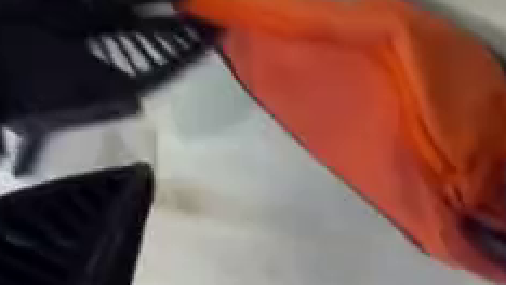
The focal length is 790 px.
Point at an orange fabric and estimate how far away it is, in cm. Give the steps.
Pixel: (375, 78)
Edges: (329, 166), (450, 25)
Span in pixels = √((450 − 329)² + (166 − 25)²) = 186 px
True span ≈ 7.8 cm
Distance = focal length × true span / span in pixels = 790 × 7.8 / 186 = 33.1 cm
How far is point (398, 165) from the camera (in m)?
0.310
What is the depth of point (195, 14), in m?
0.343
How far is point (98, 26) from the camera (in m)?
0.331
